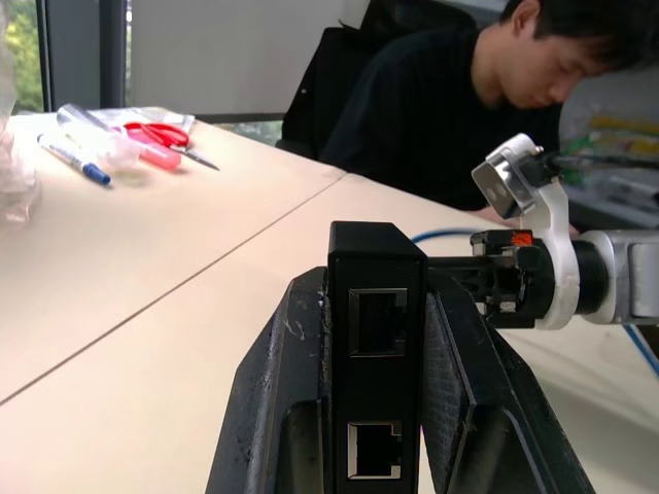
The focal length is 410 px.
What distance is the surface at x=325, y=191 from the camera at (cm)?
About 54.9 centimetres from the camera.
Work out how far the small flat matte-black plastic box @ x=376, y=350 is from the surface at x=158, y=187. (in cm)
I get 40.7 centimetres.
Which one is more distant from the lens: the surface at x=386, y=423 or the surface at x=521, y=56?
The surface at x=521, y=56 is the more distant one.
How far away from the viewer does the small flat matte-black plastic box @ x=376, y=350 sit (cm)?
Estimated at 8.1 centimetres.
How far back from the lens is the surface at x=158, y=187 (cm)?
Looks like 43.0 centimetres.
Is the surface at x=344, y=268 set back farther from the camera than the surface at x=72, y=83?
no
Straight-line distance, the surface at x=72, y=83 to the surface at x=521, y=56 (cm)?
Straight line: 81.2 centimetres.
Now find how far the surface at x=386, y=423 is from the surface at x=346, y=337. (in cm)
About 2.0 centimetres, straight-line.
